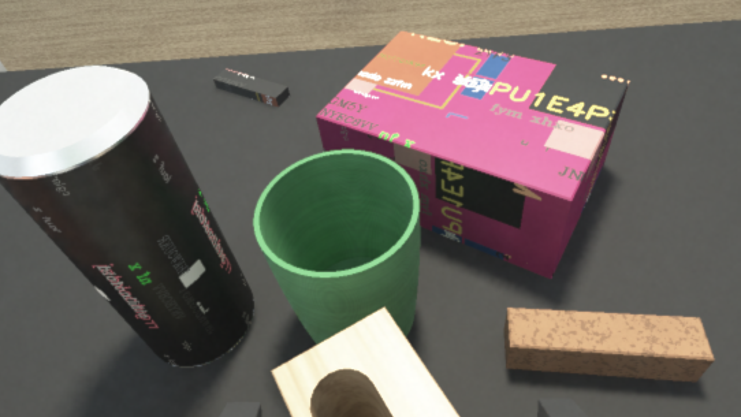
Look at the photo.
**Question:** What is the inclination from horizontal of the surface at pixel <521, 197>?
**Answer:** 90°

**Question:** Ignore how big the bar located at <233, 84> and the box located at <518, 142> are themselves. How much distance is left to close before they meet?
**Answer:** 0.084 m

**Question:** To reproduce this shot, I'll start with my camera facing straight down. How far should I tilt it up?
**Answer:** 41°

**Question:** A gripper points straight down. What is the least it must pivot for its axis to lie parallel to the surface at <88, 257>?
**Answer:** 0°

